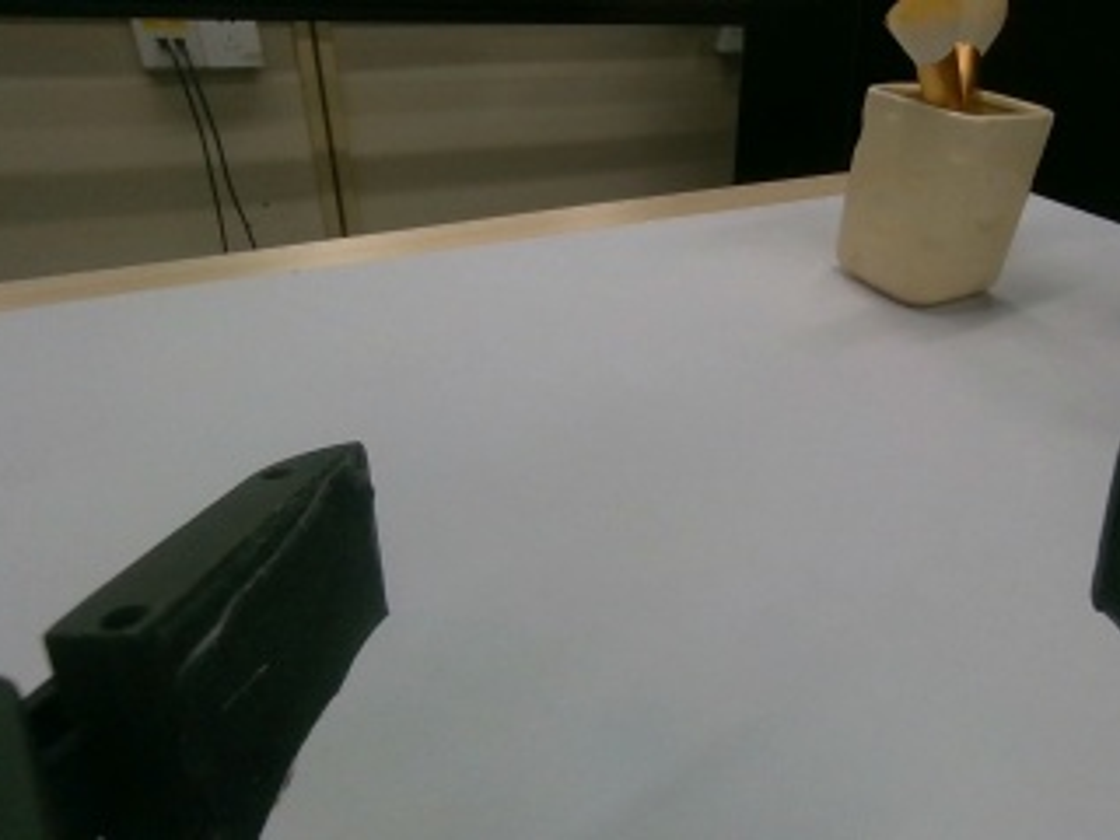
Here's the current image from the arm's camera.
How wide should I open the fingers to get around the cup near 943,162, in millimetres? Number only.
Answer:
98
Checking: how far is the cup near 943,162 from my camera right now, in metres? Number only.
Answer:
0.396
